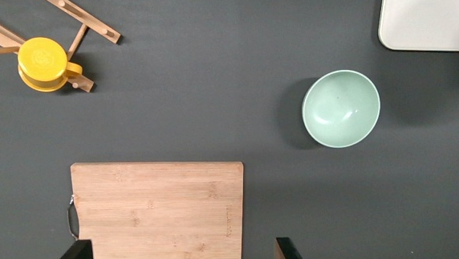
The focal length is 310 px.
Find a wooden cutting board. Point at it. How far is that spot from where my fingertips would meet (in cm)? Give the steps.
Where the fingertips would meet: pixel (185, 258), depth: about 16.4 cm
Wooden cutting board: pixel (155, 218), depth: about 61.6 cm
Ahead = object depth - fingertip depth = 61.6 - 16.4 = 45.2 cm
Right of the fingertips: about -8.7 cm
Down from the fingertips: about 9.1 cm
Distance = sqrt(ahead^2 + right^2 + down^2) = sqrt(45.2^2 + (-8.7)^2 + 9.1^2) = 46.9 cm
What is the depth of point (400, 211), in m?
0.633
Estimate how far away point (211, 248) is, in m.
0.632
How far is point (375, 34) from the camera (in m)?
0.559
